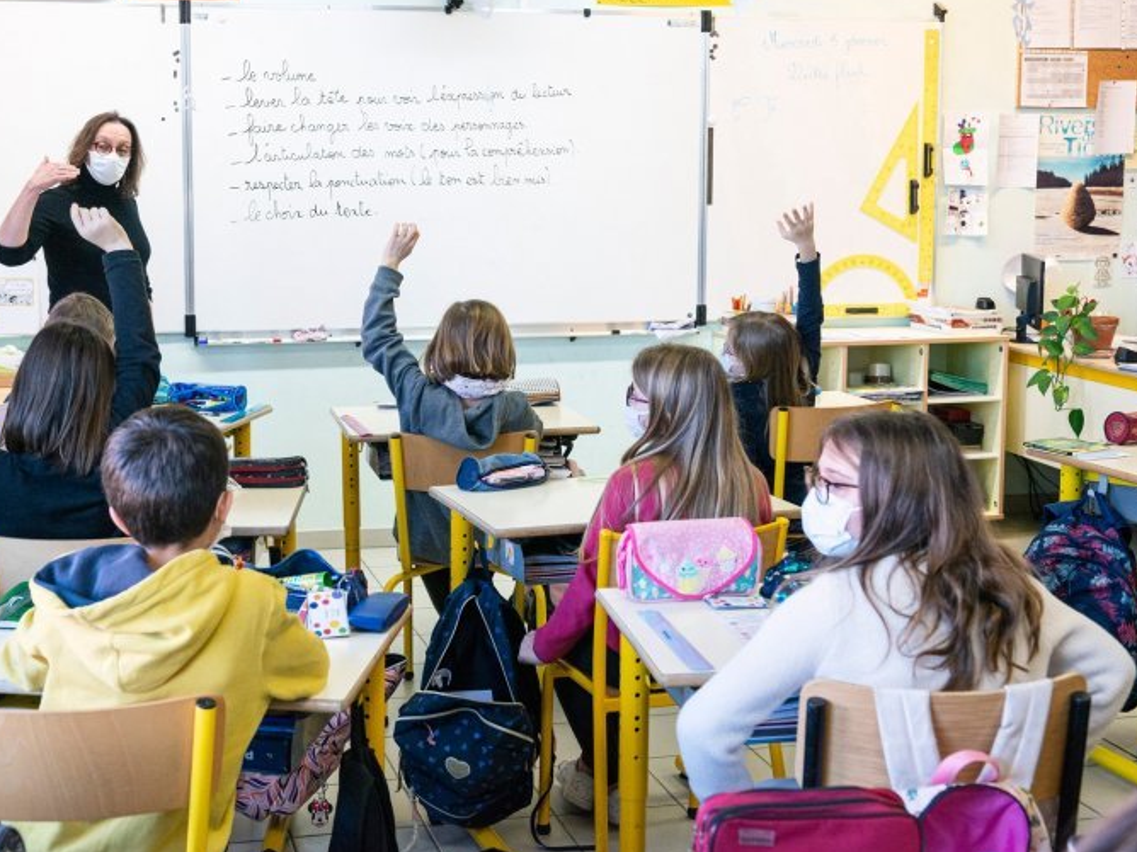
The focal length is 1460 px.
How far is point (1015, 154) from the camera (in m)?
6.125
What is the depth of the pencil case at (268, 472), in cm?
371.7
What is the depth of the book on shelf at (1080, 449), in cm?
387.1
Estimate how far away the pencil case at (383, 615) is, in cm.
237.9
